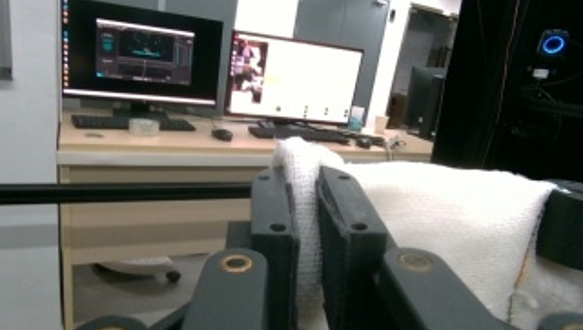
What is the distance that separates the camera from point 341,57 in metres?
1.815

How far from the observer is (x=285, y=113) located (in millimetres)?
1802

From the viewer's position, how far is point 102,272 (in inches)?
67.38

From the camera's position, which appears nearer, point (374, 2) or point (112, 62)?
point (112, 62)

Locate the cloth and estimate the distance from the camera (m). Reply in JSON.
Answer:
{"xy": [456, 225], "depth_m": 0.119}

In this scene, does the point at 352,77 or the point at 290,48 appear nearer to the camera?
the point at 290,48

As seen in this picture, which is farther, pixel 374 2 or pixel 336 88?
pixel 374 2

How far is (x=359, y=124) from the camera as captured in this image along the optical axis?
2069mm

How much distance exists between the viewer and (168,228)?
1349mm

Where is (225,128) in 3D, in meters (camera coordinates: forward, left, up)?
(1.592, 0.272, 0.147)

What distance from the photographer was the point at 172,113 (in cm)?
166.4

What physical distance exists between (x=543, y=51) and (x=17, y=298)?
1.872 m

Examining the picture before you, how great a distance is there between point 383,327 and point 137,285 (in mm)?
1819

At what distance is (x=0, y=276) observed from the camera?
1.073 metres

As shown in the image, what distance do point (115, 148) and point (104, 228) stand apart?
0.932 ft

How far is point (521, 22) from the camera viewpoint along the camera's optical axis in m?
1.357

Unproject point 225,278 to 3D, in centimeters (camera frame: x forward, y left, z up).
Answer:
(6.6, 1.1, -1.9)

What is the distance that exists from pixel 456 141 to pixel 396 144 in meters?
0.360
